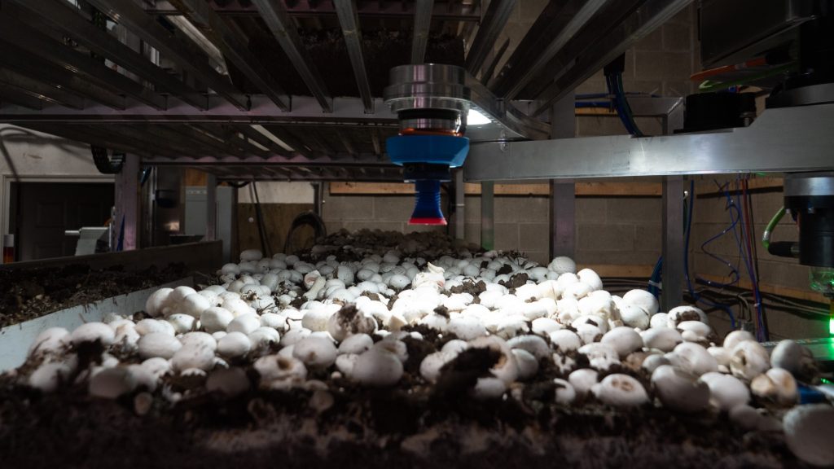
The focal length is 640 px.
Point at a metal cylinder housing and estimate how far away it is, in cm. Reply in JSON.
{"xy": [428, 98], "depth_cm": 61.6}
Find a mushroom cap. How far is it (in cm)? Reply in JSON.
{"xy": [680, 389], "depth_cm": 52.3}
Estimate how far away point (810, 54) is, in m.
0.611
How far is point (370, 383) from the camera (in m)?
0.536
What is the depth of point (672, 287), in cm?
84.8
